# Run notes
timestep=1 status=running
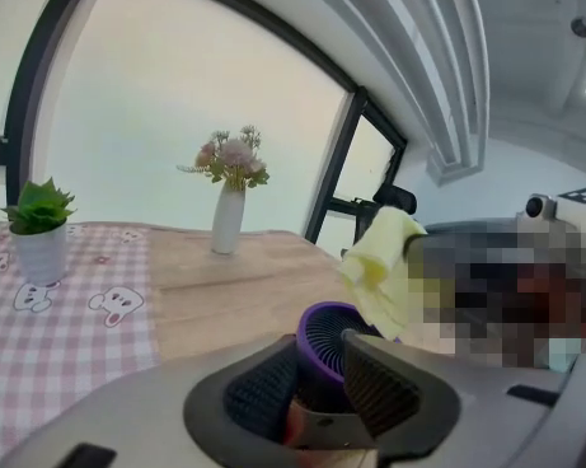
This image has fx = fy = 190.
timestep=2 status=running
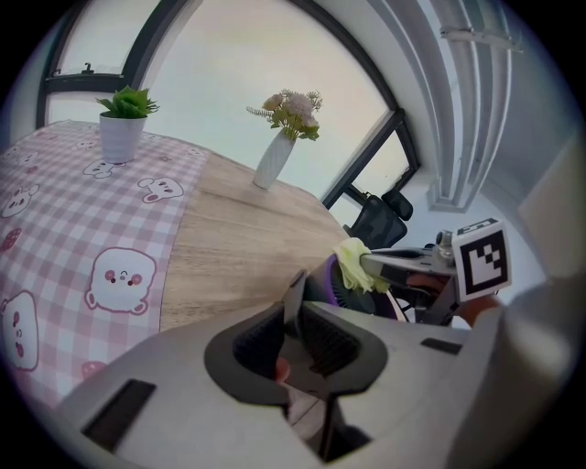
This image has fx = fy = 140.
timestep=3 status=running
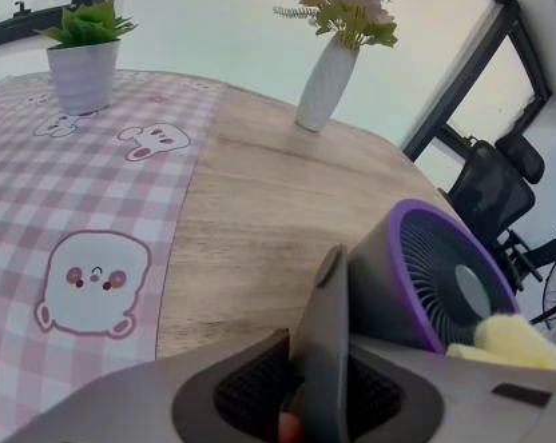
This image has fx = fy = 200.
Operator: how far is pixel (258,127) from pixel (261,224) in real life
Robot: The distance from pixel (261,224) to pixel (258,127) is 21.9cm.
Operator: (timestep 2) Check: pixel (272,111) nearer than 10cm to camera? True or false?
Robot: False
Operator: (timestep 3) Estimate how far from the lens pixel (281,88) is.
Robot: The depth of pixel (281,88) is 84.0cm.
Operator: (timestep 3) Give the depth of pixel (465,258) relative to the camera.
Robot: The distance between the lens and pixel (465,258) is 12.8cm.
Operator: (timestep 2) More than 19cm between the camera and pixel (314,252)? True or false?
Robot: True
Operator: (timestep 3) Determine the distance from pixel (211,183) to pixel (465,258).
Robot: In the real scene, pixel (211,183) and pixel (465,258) are separated by 24.9cm, point to point.
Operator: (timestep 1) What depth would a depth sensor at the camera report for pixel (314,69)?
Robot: Pixel (314,69) sits 100.1cm from the camera.
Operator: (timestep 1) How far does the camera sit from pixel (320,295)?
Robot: Along the camera's viewing axis, pixel (320,295) is 44.9cm out.
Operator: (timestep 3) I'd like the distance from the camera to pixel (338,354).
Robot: The photo places pixel (338,354) at a depth of 8.1cm.
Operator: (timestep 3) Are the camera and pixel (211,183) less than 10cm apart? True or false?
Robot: False
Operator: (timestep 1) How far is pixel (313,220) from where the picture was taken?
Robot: The distance from the camera to pixel (313,220) comes out to 142.1cm.
